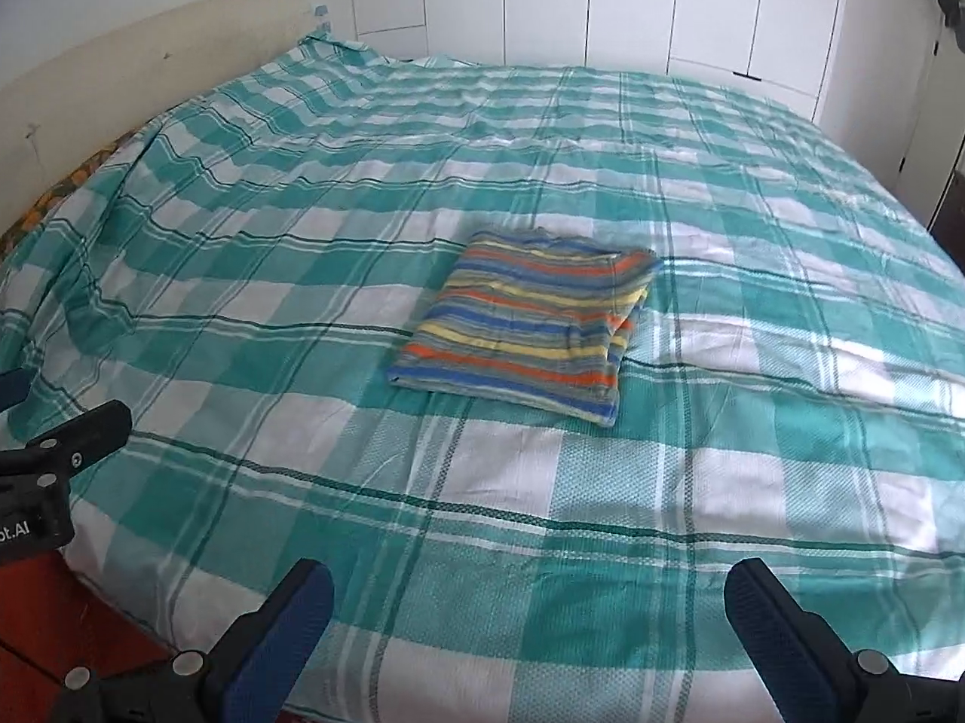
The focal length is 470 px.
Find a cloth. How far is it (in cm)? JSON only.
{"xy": [534, 317], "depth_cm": 42.3}
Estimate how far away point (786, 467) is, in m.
0.325
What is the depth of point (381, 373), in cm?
39.2
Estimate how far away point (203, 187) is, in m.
0.622
